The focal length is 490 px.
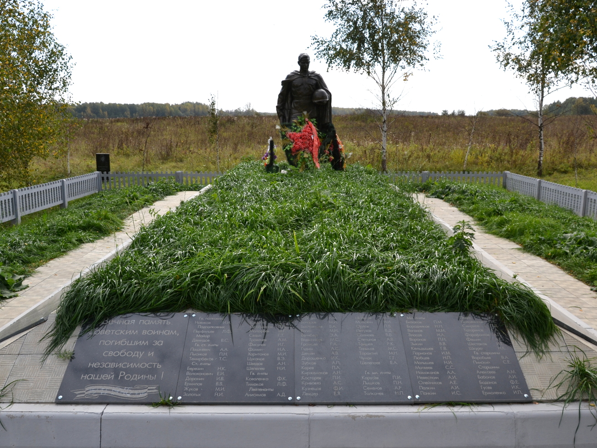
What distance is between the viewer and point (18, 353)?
330 centimetres

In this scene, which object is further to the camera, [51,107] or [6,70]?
[51,107]

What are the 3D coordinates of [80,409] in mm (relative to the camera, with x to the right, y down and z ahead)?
(-1317, 1119, 2921)

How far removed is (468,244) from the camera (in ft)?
15.2

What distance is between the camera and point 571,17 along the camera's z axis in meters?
11.5

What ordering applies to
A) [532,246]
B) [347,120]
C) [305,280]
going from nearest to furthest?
1. [305,280]
2. [532,246]
3. [347,120]

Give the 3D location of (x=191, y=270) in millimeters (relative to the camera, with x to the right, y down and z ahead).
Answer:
(-838, 369, 3834)

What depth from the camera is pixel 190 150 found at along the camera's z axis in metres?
23.5

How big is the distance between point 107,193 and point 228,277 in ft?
35.2

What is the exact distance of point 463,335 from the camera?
135 inches

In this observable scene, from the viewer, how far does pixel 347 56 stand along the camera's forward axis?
18.1m

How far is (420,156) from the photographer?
2072cm

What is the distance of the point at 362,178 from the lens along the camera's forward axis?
10.6 metres

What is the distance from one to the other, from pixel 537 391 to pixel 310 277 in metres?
1.72

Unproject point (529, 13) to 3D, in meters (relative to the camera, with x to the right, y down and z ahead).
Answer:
(7.70, -7.01, 16.43)

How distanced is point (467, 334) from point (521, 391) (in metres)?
0.50

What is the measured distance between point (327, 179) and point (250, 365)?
7.02m

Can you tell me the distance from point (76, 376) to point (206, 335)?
862mm

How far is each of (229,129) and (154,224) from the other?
79.1 feet

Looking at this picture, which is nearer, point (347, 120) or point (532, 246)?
point (532, 246)

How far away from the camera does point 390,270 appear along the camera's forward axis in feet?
13.1

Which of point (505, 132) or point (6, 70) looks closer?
point (6, 70)

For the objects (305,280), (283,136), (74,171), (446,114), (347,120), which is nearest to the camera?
(305,280)
